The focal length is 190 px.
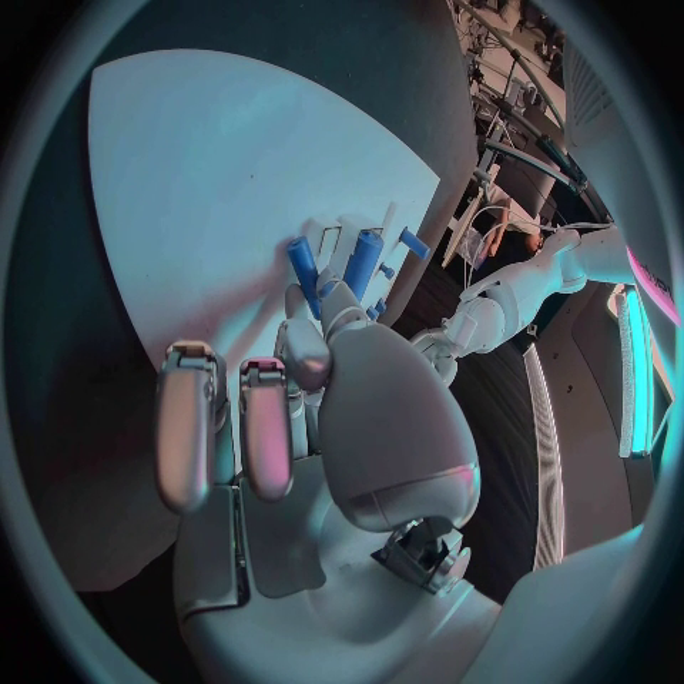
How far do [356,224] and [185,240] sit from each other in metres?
0.113

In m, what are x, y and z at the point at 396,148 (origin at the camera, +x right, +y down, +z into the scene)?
(0.054, -0.138, 0.133)

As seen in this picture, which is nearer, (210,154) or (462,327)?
(210,154)

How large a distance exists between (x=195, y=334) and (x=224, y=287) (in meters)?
0.028

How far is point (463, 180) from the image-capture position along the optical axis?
392 mm

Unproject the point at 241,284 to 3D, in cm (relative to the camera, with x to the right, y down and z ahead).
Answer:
(-5.7, -2.7, 10.4)

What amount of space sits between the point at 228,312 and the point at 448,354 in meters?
0.390

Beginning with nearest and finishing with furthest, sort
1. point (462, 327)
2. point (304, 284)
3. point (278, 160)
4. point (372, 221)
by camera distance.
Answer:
point (278, 160)
point (304, 284)
point (372, 221)
point (462, 327)

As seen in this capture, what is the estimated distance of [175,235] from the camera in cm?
5.9

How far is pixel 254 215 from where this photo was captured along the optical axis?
0.280ft

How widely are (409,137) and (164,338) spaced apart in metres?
0.232

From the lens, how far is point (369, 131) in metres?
0.103

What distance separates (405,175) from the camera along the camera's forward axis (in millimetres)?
169

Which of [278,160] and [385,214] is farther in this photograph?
[385,214]

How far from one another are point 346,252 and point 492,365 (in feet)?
7.090

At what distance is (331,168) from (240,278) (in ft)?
0.258

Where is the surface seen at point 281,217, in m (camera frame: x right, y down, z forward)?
(-0.032, -0.057, 0.099)

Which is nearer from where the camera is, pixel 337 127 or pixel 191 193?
pixel 191 193

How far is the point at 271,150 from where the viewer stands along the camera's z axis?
0.070 m

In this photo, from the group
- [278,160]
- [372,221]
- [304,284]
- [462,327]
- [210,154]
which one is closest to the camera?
[210,154]

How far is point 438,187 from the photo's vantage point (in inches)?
10.74

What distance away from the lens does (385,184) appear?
0.153m

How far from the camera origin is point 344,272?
0.159m
